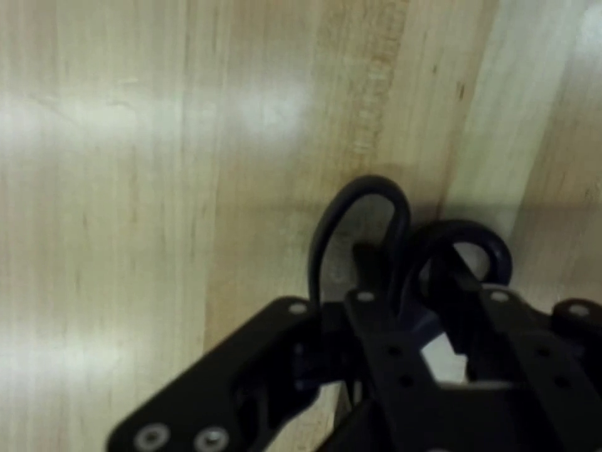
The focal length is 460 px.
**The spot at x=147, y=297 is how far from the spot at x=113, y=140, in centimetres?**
6

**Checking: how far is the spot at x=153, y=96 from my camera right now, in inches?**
6

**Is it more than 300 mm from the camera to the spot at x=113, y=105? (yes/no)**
No.

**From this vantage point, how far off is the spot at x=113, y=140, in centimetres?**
16

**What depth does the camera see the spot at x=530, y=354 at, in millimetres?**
93

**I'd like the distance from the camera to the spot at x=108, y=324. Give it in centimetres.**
18

